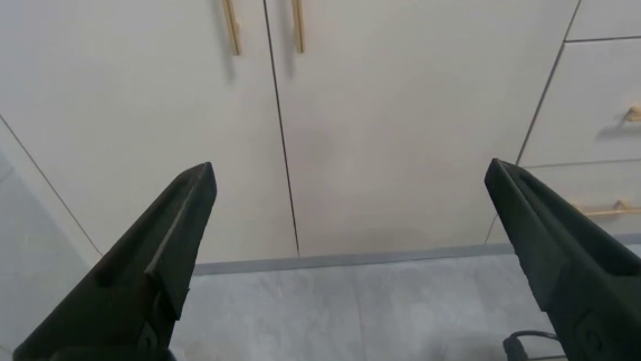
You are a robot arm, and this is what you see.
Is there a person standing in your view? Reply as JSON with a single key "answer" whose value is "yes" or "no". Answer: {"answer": "no"}
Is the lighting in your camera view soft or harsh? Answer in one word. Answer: Soft
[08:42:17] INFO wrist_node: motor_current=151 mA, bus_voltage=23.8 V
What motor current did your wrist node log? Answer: The logged motor current was 151 mA.
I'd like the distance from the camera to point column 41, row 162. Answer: 23.9 inches
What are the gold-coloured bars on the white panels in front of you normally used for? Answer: Pulling doors and drawers open
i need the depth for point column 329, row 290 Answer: 32.1 inches
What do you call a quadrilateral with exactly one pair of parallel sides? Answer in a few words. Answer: A trapezoid (or trapezium)
